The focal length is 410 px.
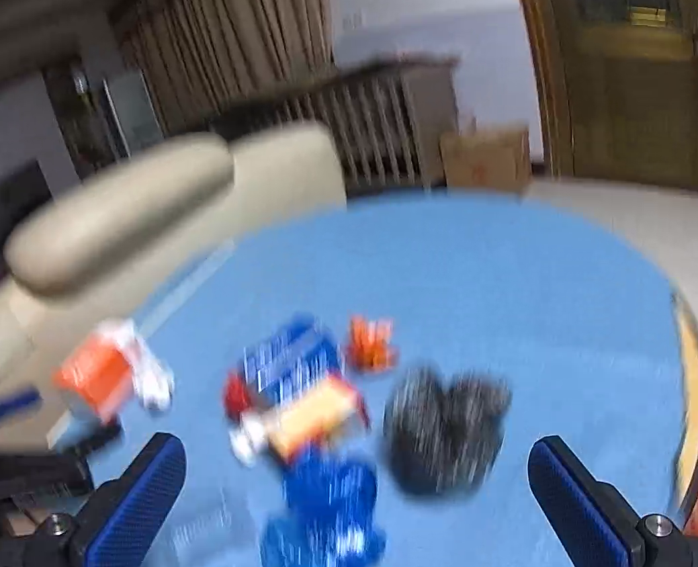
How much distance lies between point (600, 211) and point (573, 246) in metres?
1.731

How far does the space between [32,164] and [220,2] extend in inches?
88.44

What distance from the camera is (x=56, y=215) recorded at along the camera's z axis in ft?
1.976

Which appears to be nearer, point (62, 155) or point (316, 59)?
point (316, 59)

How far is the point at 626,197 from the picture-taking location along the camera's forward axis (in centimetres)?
196.8

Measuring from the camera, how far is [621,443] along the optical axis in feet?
0.855

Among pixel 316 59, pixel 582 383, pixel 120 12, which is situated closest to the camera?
pixel 582 383

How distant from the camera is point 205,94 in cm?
336.3

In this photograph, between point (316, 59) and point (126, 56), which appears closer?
point (316, 59)

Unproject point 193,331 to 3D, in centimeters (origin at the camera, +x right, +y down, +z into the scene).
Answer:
(-23.5, 7.0, 59.1)

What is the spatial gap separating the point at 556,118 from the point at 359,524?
8.412ft

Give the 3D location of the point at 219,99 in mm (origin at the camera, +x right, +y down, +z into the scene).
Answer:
(-1157, -1673, 3335)

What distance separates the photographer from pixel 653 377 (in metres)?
0.301

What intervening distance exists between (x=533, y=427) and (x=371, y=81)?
80.63 inches

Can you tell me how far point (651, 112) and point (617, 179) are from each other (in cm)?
50.7

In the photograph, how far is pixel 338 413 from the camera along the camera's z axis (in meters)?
0.327

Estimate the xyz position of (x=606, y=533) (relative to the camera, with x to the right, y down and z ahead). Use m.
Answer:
(0.051, 0.048, 0.059)

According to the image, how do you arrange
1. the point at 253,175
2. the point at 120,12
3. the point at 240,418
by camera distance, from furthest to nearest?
the point at 120,12, the point at 253,175, the point at 240,418

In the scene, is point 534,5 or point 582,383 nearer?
point 582,383

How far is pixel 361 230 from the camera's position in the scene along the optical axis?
747 millimetres

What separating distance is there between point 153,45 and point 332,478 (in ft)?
14.336

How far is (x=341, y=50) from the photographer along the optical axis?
2632mm

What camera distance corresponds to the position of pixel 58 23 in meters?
2.820
